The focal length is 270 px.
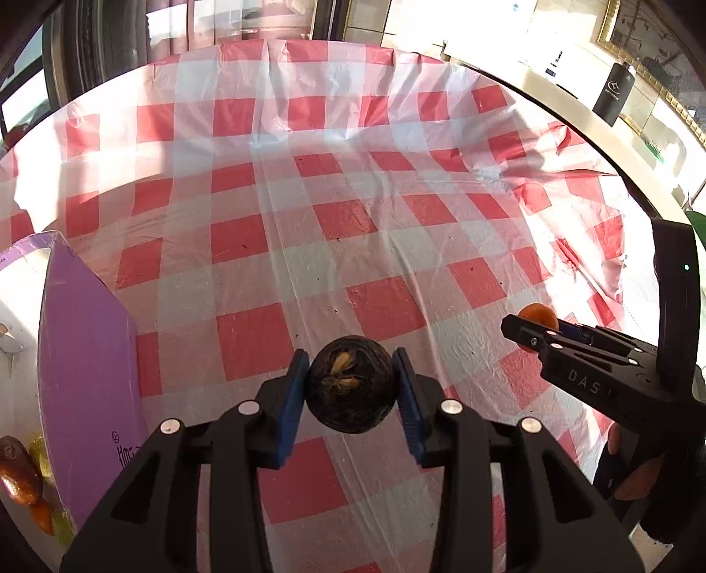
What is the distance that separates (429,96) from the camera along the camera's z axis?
0.364 meters

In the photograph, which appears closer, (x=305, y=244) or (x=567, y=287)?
(x=305, y=244)

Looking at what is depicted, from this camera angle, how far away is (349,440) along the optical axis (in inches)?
6.75

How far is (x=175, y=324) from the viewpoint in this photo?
0.194 meters

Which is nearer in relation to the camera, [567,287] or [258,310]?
[258,310]

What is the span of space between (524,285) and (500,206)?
0.150 metres

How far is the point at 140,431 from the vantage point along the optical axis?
12.8 cm

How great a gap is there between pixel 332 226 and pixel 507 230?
0.804 feet

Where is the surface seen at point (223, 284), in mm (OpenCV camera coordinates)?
(-113, -5, 222)

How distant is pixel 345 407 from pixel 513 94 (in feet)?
1.692

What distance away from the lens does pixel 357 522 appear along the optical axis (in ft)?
0.455

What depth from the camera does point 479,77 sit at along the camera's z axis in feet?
1.125

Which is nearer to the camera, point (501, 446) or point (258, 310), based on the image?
point (501, 446)

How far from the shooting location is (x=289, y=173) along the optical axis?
0.319 metres

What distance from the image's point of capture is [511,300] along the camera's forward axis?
264 millimetres

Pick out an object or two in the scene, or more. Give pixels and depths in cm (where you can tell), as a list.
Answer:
- dark cylinder (613, 95)
- red-and-white checked tablecloth (309, 199): 29.5 cm
- purple box (88, 379)
- orange (536, 316): 15.7 cm
- dark round fruit (351, 386): 9.8 cm

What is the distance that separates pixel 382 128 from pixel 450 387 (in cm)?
39.3

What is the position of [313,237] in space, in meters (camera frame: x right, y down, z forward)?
(-0.038, -0.052, 0.265)
